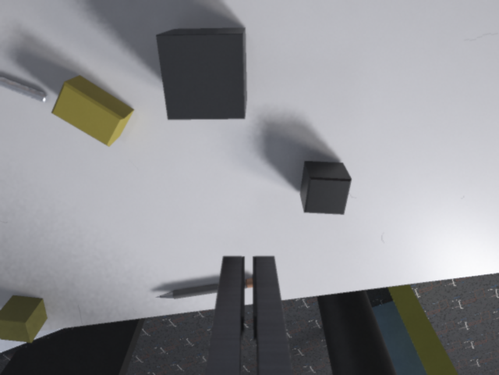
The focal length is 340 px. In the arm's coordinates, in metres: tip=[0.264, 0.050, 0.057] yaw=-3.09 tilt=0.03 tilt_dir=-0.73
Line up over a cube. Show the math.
Cube: pixel (203, 73)
Where the gripper would land: (252, 159)
Offset right in the image ≈ -0.023 m
Offset up in the image ≈ 0.064 m
Image right, in the arm's axes = (cos(yaw), sin(yaw)) = (cos(-3.09), sin(-3.09)) = (-0.999, -0.052)
Image up, in the arm's axes = (-sin(yaw), cos(yaw)) = (0.052, -0.999)
Move = offset right · image right + offset up · image up = -0.023 · (-0.999, -0.052) + 0.064 · (0.052, -0.999) = (0.026, -0.063) m
New position = tip + move = (0.264, 0.050) + (0.026, -0.063) = (0.290, -0.013) m
Length of the move = √(0.026² + (-0.063)²) = 0.068 m
Lined up already (within 0.02 m)? 0.068 ≥ 0.02, so no
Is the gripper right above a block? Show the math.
Block: pixel (324, 187)
Where the gripper would land: (252, 159)
Offset right in the image ≈ 0.046 m
Offset up in the image ≈ -0.006 m
Image right, in the arm's axes = (cos(yaw), sin(yaw)) = (cos(-3.09), sin(-3.09)) = (-0.999, -0.052)
Image up, in the arm's axes = (-sin(yaw), cos(yaw)) = (0.052, -0.999)
Move = offset right · image right + offset up · image up = 0.046 · (-0.999, -0.052) + (-0.006) · (0.052, -0.999) = (-0.046, 0.004) m
New position = tip + move = (0.264, 0.050) + (-0.046, 0.004) = (0.218, 0.054) m
Length of the move = √((-0.046)² + 0.004²) = 0.046 m
Lined up (within 0.02 m)? 0.046 ≥ 0.02, so no
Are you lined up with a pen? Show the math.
Pen: pixel (198, 291)
Where the gripper would land: (252, 159)
Offset right in the image ≈ -0.044 m
Offset up in the image ≈ -0.117 m
Image right, in the arm's axes = (cos(yaw), sin(yaw)) = (cos(-3.09), sin(-3.09)) = (-0.999, -0.052)
Image up, in the arm's axes = (-sin(yaw), cos(yaw)) = (0.052, -0.999)
Move = offset right · image right + offset up · image up = -0.044 · (-0.999, -0.052) + (-0.117) · (0.052, -0.999) = (0.038, 0.119) m
New position = tip + move = (0.264, 0.050) + (0.038, 0.119) = (0.302, 0.169) m
Length of the move = √(0.038² + 0.119²) = 0.125 m
Lined up (within 0.02 m)? 0.125 ≥ 0.02, so no
